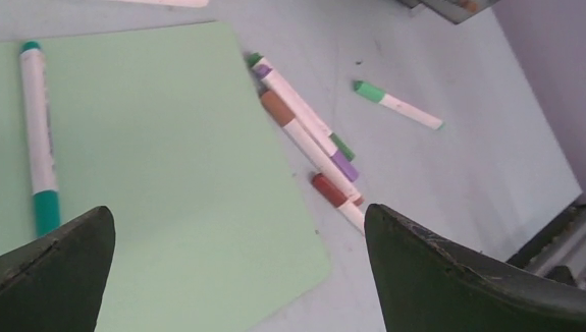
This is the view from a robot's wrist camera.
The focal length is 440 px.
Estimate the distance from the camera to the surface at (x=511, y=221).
53.4 cm
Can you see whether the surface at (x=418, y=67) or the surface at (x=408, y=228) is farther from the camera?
the surface at (x=418, y=67)
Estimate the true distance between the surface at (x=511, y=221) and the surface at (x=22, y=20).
52.5 cm
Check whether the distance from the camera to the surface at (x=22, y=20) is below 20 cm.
no
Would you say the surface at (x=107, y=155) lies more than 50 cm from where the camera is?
no
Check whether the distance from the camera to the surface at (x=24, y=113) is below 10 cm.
no
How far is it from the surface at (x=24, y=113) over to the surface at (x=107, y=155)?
5.2 cm
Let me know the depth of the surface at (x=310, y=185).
35.8 cm
